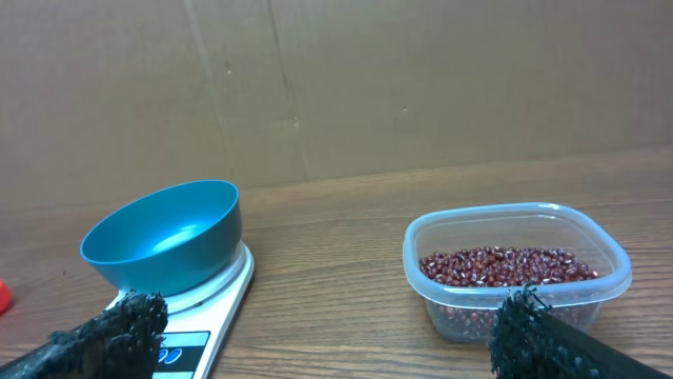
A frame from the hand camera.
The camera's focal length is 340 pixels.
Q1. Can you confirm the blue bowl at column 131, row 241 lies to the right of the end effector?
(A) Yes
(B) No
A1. B

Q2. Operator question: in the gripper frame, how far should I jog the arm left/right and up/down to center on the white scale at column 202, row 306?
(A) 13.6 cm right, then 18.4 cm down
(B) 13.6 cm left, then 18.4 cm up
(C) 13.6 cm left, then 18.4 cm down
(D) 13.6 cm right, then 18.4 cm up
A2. C

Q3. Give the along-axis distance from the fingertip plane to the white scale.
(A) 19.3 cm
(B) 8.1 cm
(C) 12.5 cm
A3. A

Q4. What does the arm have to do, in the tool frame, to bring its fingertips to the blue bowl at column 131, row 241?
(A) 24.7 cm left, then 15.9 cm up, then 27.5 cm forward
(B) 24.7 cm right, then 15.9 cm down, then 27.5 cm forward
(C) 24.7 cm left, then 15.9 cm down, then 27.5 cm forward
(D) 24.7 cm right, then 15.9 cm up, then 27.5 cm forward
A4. C

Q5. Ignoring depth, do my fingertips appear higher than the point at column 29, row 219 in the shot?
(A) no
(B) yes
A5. A

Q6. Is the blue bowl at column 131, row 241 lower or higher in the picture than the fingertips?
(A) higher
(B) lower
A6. A

